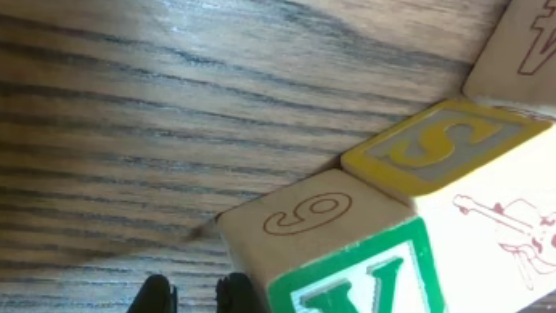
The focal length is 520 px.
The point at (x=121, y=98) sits 0.099 m from the camera.
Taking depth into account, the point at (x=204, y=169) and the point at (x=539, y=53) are 0.071 m apart.
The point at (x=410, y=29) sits 0.118 m from the camera.
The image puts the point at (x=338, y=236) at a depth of 0.094 m.
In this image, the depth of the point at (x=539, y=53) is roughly 0.113 m.
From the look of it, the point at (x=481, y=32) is 0.125 m from the camera.
